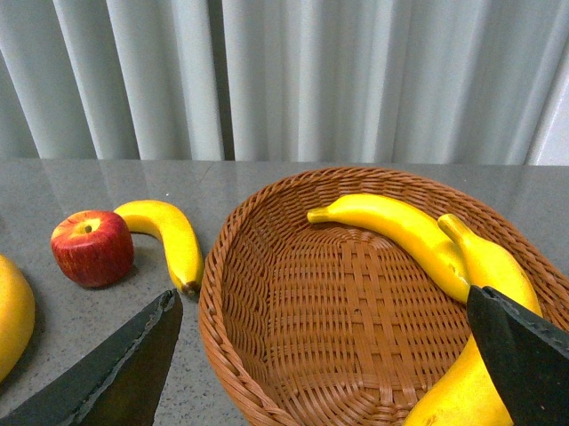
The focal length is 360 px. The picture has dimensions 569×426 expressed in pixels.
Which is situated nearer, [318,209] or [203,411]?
[203,411]

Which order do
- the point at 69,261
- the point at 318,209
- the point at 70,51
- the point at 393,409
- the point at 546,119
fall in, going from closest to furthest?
the point at 393,409 < the point at 69,261 < the point at 318,209 < the point at 70,51 < the point at 546,119

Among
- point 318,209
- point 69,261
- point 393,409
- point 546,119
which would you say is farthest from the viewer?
point 546,119

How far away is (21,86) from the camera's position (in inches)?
22.49

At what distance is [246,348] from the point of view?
0.241 m

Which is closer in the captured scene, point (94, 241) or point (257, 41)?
point (94, 241)

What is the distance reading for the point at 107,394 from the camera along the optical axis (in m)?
0.065

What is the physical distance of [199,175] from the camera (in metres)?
0.580

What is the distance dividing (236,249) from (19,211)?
0.363 metres

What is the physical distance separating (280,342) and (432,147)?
1.632 ft

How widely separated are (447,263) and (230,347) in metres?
0.199

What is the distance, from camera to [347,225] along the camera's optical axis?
0.404 metres

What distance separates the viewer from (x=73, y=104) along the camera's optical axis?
61.0 centimetres

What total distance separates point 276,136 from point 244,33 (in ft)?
0.578

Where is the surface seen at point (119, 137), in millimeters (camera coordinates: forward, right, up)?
(633, -297, 145)

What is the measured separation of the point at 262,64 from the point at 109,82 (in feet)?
0.835

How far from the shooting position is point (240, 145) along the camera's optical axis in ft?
2.072

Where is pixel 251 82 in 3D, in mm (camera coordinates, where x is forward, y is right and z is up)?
(572, -55, 218)

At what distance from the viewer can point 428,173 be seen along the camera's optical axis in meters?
0.585

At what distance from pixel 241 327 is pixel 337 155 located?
462 mm

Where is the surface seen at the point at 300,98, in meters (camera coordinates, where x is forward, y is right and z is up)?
(0.584, 0.026, 0.196)

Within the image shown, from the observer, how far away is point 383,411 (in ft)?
0.721

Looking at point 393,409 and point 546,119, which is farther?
point 546,119
